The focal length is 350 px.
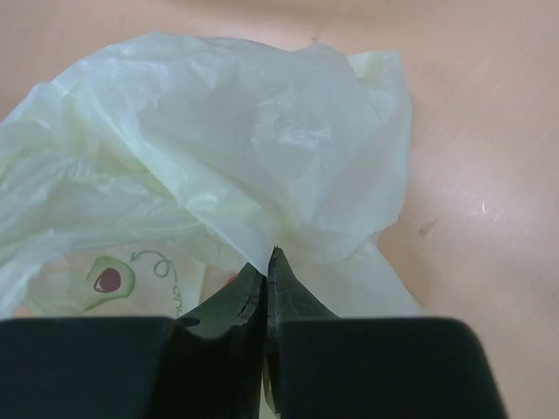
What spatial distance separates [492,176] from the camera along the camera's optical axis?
22.7 centimetres

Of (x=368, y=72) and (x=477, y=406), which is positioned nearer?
(x=477, y=406)

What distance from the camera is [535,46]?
21.0 centimetres

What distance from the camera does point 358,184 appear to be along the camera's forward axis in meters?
0.213

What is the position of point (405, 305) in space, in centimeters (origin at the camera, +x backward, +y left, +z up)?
(-24.7, -8.9, -6.8)

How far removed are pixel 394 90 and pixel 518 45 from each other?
0.079 m

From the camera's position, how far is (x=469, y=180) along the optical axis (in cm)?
23.1

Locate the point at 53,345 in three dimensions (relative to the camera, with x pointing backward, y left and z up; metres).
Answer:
(-0.032, 0.022, -0.013)

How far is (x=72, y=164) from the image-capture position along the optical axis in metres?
0.174

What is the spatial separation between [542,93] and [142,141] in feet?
0.774

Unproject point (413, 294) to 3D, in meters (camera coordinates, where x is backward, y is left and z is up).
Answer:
(-0.251, -0.097, -0.060)

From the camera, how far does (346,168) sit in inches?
8.07

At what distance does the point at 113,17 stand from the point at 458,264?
0.332 meters

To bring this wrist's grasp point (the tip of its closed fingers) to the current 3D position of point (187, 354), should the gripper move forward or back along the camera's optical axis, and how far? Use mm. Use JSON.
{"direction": "back", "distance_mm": 111}

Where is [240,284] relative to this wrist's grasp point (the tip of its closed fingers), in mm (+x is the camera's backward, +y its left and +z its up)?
(48, 7, -2)

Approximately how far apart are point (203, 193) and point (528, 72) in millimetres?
214

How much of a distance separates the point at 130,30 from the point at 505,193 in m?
0.310

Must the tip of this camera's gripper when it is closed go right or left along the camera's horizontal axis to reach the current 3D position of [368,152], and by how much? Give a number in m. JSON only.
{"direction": "right", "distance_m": 0.059}

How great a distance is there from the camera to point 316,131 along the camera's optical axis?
195mm

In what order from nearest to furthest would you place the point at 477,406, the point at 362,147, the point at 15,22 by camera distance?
1. the point at 477,406
2. the point at 362,147
3. the point at 15,22

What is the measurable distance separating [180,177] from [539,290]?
24.1 cm

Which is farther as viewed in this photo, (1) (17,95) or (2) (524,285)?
(1) (17,95)

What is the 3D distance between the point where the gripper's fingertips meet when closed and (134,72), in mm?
100

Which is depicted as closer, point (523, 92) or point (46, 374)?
point (46, 374)

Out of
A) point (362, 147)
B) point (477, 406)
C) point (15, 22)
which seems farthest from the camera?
point (15, 22)

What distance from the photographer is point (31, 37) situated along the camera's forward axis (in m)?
0.307

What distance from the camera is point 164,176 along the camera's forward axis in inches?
5.84
